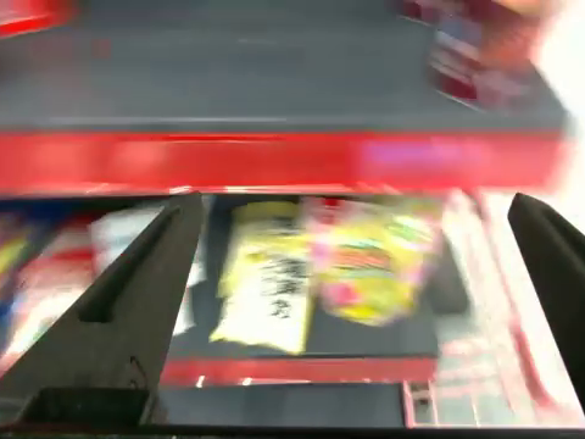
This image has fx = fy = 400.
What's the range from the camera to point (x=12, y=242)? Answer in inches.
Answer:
Roughly 27.6 inches.
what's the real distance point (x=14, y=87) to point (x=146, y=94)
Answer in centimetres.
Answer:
9.8 centimetres
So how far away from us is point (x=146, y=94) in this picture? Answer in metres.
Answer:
Close to 0.282 metres.
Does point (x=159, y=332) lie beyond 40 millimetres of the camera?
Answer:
Yep.
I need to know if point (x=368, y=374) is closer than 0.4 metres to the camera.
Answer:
Nope.
